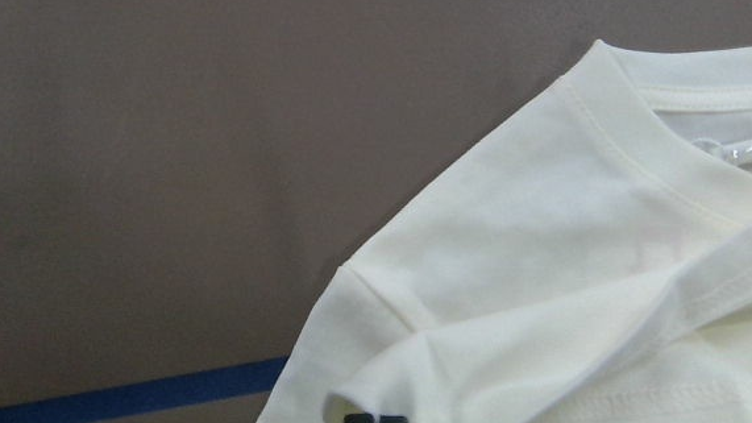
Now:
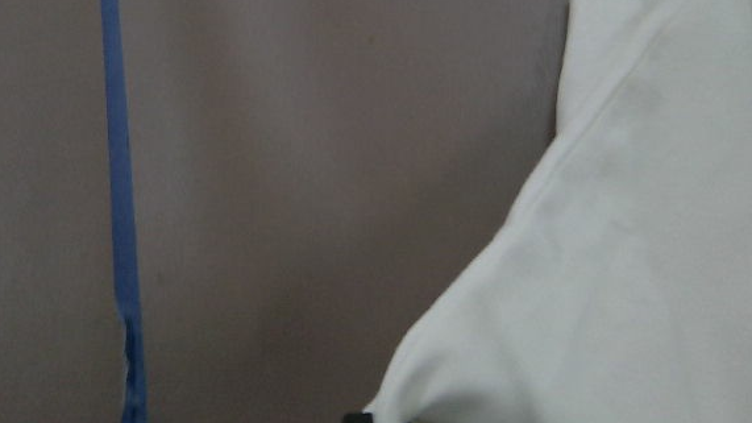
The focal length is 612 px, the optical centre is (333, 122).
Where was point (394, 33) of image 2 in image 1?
out of view
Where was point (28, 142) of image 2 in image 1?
out of view
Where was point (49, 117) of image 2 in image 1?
out of view
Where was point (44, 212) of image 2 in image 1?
out of view
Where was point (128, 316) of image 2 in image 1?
out of view
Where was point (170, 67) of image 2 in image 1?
out of view
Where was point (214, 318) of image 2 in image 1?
out of view
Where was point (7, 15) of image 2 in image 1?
out of view
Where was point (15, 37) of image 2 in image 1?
out of view
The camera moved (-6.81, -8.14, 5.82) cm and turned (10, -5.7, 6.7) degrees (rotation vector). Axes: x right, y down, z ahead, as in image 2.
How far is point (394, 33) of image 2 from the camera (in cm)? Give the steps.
Match in image 1: out of view, so can't triangulate
Depth: about 27.7 cm
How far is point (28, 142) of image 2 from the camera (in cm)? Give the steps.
Match in image 1: out of view, so can't triangulate
Depth: about 28.3 cm
